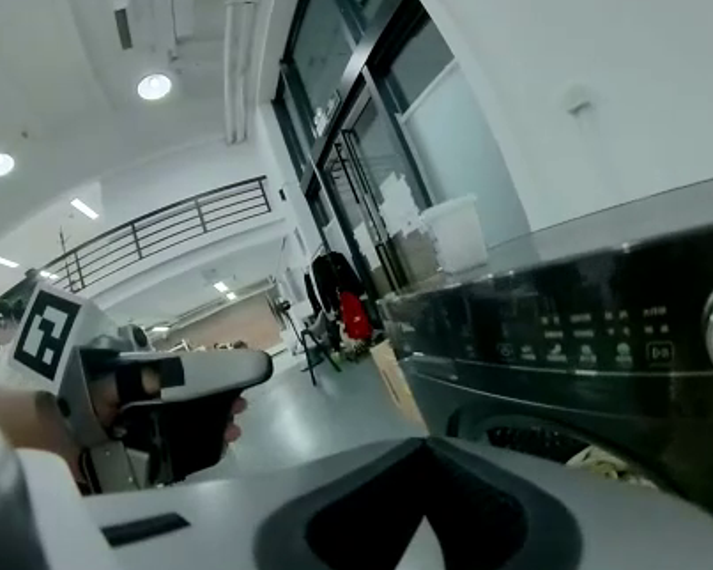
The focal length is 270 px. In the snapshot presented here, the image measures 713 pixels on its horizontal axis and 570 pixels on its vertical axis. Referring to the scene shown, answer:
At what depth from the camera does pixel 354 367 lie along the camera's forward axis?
3.04 m

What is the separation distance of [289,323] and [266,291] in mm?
1340

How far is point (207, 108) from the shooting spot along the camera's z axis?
4319mm

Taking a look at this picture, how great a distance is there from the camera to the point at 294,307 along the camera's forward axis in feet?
14.96

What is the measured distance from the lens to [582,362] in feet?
0.49

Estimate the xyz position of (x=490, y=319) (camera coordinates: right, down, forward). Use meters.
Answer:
(0.126, 0.032, 0.228)

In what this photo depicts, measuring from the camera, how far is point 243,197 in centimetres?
501.5

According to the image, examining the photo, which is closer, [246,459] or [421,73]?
[421,73]

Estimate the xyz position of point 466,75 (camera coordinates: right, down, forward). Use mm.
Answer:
(426, -940, 952)

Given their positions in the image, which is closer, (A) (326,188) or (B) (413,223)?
(B) (413,223)

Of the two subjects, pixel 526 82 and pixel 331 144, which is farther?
pixel 331 144

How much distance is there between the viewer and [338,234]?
3716 millimetres

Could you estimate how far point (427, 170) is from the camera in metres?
1.86

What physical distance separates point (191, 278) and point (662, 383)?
19.302ft

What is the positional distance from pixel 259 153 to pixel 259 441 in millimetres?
4928

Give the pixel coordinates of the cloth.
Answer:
(611, 471)

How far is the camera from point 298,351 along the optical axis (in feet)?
15.36

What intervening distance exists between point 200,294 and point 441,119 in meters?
5.06
